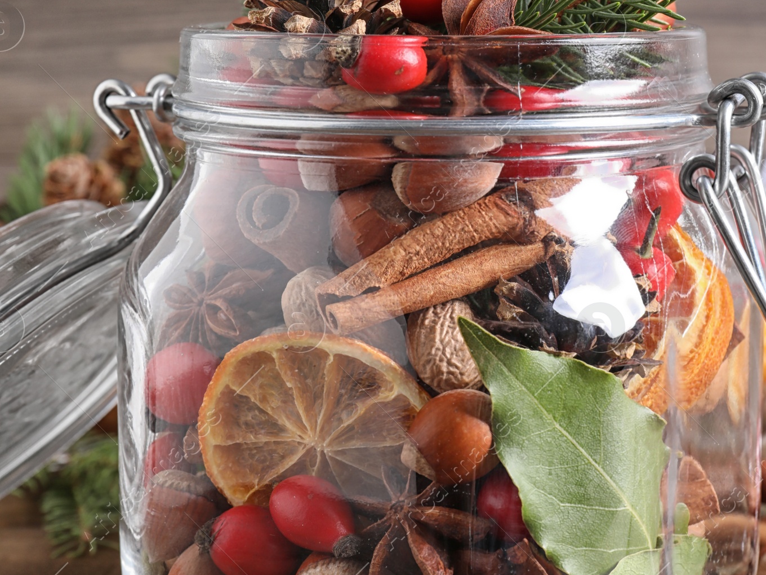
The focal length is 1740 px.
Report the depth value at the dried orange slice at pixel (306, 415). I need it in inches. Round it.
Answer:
12 inches.
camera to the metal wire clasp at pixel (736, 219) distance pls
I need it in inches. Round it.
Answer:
13 inches.
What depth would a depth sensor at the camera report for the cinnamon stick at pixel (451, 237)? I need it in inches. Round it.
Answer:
12 inches.
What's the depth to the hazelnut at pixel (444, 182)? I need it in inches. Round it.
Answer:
12 inches.
